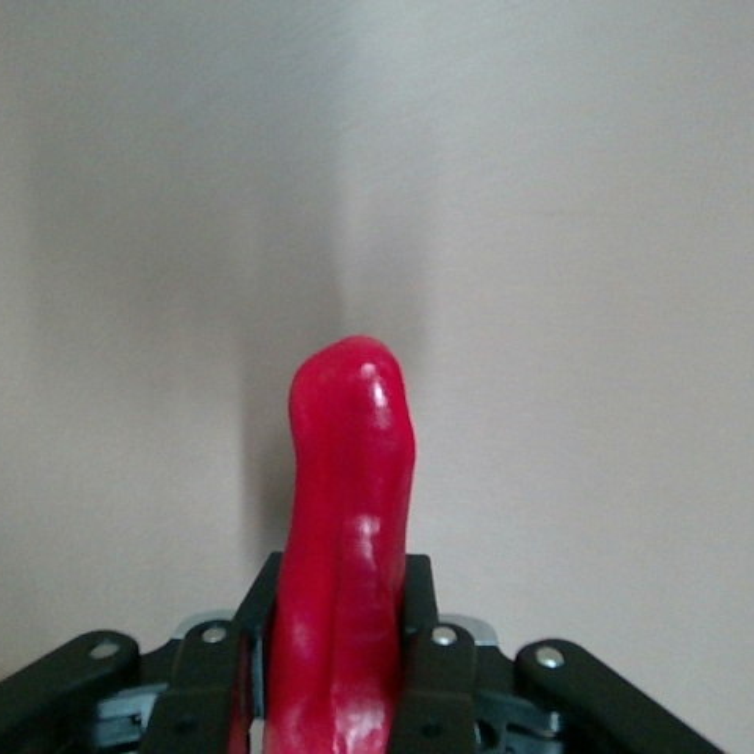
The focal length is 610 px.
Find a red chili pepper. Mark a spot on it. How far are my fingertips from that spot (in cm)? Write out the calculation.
Where the fingertips would meet: at (346, 613), depth ≈ 16.4 cm
Red chili pepper: at (336, 635), depth ≈ 12.3 cm
Ahead = object depth − fingertip depth = 12.3 − 16.4 = -4.1 cm
Right of the fingertips ≈ 0.1 cm
Down from the fingertips ≈ -1.1 cm
Straight-line distance = √(ahead² + right² + down²) = √((-4.1)² + 0.1² + (-1.1)²) = 4.2 cm
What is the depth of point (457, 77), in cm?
21.6
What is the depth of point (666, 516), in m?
0.24
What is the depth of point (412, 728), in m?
0.09
